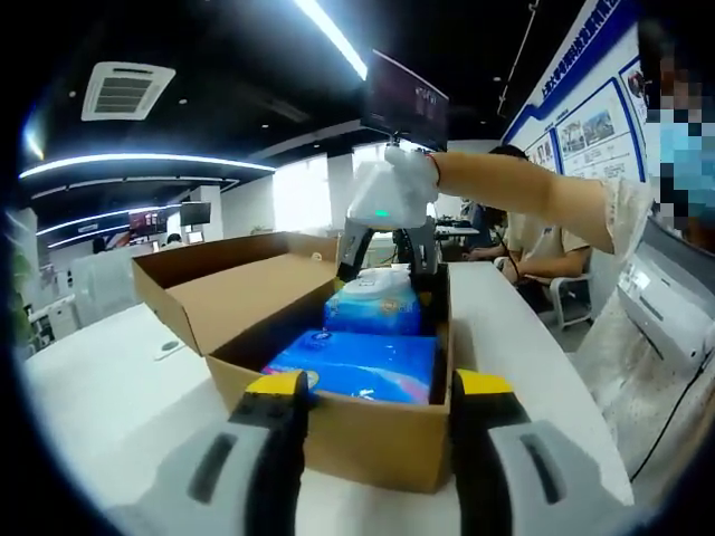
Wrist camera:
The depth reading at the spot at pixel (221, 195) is 4.98 metres.
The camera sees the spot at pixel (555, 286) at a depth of 0.71 metres.
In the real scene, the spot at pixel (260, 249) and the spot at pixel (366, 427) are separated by 0.33 metres, point to point.
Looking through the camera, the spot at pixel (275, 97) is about 2.28 metres away.
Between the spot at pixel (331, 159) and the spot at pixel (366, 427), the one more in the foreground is the spot at pixel (366, 427).
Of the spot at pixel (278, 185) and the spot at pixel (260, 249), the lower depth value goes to the spot at pixel (260, 249).
